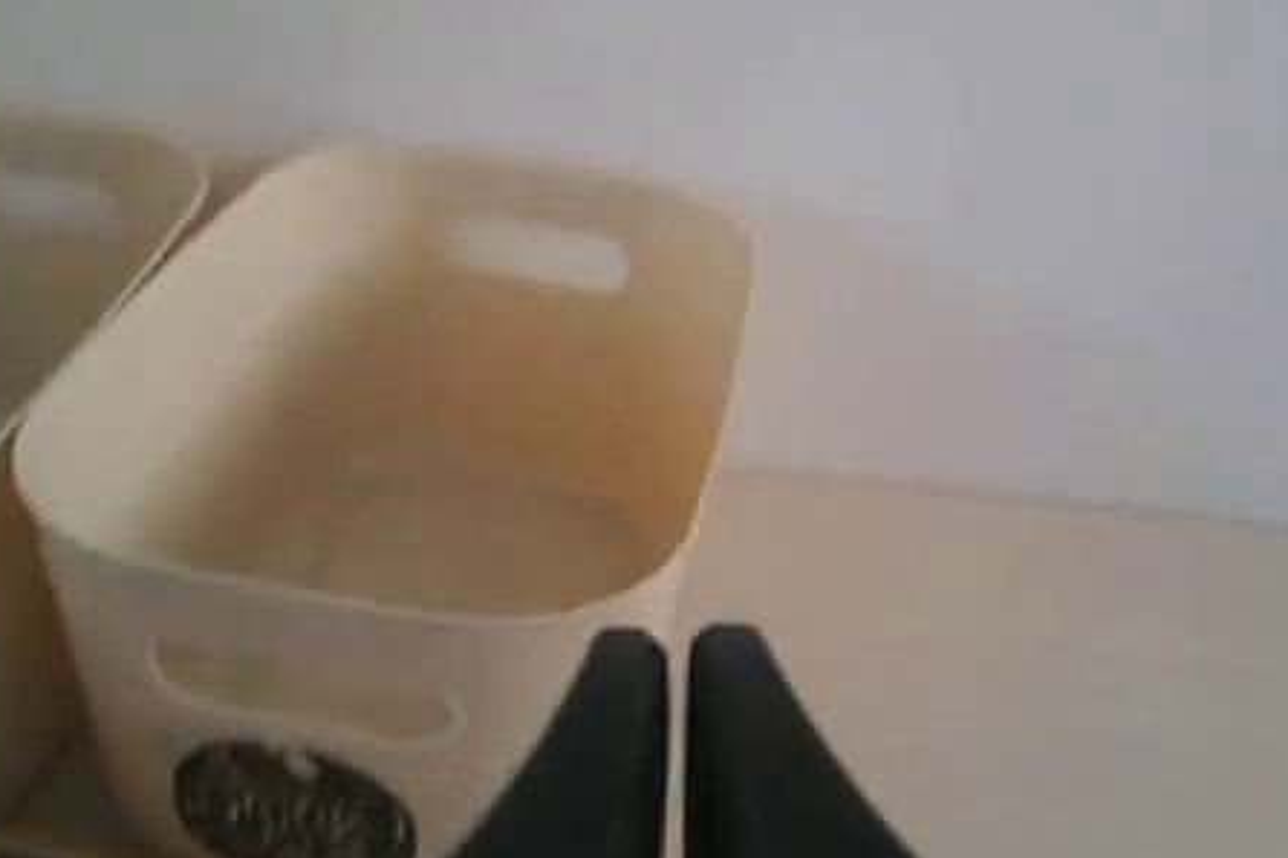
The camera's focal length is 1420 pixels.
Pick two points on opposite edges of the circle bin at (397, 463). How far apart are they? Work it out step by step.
Real size: about 26.7 cm
Edge pixels: (108, 769), (655, 186)
Apparent size = sqrt((655 - 108)^2 + (769 - 186)^2) = 799 px
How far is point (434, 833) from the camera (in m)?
0.384
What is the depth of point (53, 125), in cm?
53.8
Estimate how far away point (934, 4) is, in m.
0.500
